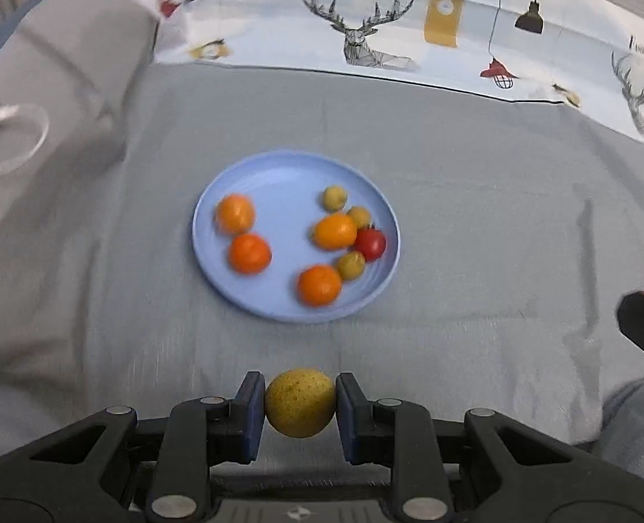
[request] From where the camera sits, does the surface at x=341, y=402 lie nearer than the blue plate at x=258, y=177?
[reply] yes
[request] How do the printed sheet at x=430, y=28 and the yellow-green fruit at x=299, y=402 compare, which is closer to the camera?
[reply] the yellow-green fruit
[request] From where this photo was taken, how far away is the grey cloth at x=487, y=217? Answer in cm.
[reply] 47.1 cm
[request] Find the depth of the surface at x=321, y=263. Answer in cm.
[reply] 40.0 cm
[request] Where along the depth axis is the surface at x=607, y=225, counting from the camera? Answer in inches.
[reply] 19.4 in
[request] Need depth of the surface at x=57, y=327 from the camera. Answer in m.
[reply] 0.273 m
